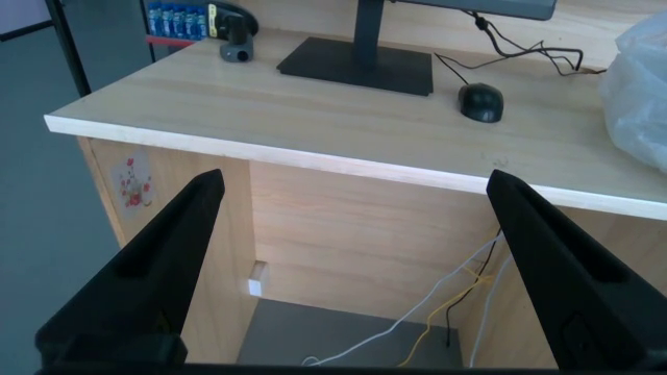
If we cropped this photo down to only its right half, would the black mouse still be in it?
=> yes
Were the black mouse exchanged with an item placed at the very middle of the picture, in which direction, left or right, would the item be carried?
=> right
